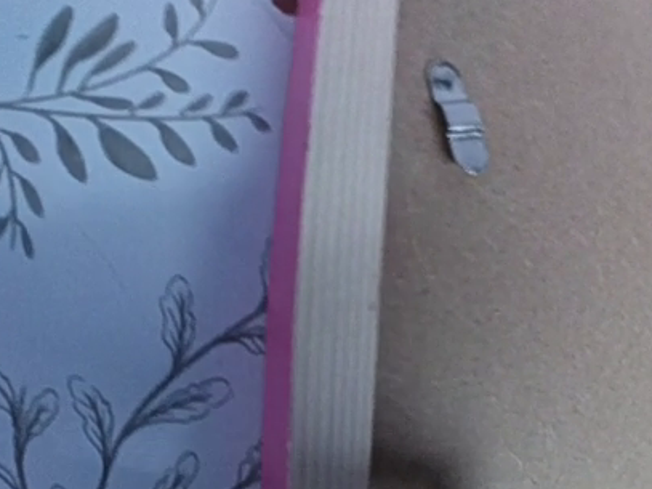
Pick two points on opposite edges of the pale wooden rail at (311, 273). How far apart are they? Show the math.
Actual size ~ 2.0 cm
Edge pixels: (272, 271), (381, 277)
Size in pixels = sqrt((381 - 272)**2 + (277 - 271)**2) = 109 px
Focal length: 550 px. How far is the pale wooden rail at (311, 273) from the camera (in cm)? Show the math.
Distance from the camera = focal length * actual size / size in pixels = 550 * 2.0 / 109 = 10.1 cm
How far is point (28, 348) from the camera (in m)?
0.082
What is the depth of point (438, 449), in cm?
11.0
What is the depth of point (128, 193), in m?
0.090
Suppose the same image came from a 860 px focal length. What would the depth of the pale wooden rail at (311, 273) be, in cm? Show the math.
Distance from the camera = focal length * actual size / size in pixels = 860 * 2.0 / 109 = 15.8 cm
